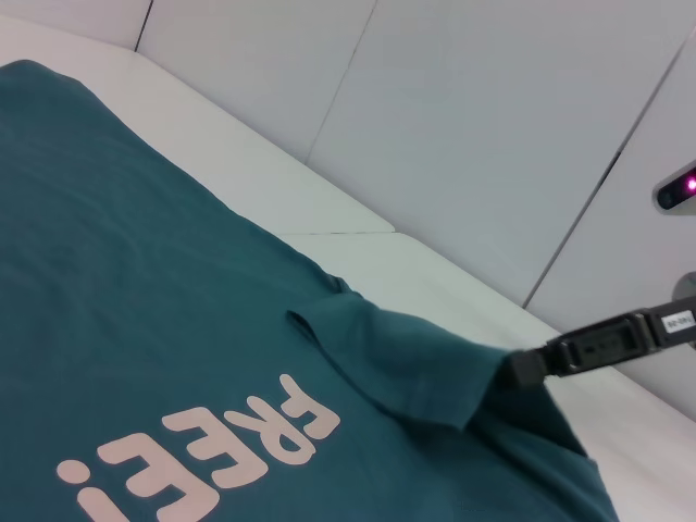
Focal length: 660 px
Input: Please tell me the depth of the point at (612, 137) as seen from the camera. (Unit: centimetres)
Output: 75.5 centimeters
Input: I need the actual distance from the point at (612, 137) to the point at (132, 349), not the on-screen one. (Unit: centimetres)
Output: 60.6 centimeters
Input: What's nearer the camera in this picture, the point at (34, 484) or the point at (125, 29)?
Output: the point at (34, 484)
Input: Please tell me the depth of the point at (558, 355) as seen from the camera. (Unit: centimetres)
Output: 42.4 centimeters
Input: Could you estimate how far the point at (132, 349) is from the camera? (Unit: centimetres)
Output: 36.2 centimeters
Input: What's the depth of the point at (257, 239) in this frame? (Unit: centimetres)
Output: 58.7 centimeters
Input: Please tell me the depth of the point at (625, 33) as seen from the camera. (Unit: centimetres)
Output: 74.0 centimeters
